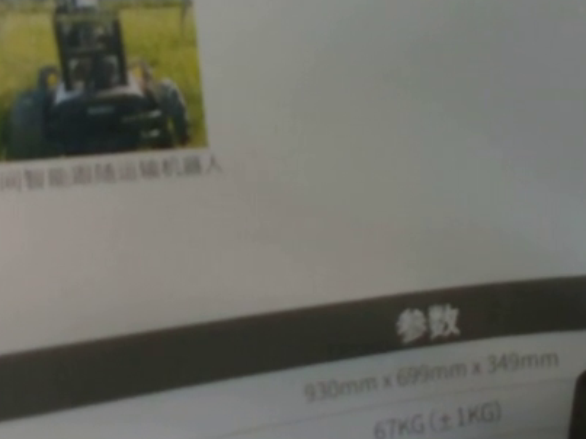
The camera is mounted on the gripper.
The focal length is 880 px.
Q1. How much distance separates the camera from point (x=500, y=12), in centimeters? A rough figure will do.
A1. Close to 13 cm.

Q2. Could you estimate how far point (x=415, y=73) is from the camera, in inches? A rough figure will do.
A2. Depth: 5 in.

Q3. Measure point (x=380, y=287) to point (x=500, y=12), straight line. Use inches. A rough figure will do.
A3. That's roughly 2 in.

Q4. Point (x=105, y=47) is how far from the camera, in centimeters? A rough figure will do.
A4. Maybe 11 cm.

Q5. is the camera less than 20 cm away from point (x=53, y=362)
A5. Yes.

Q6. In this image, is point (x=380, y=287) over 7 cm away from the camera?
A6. Yes.

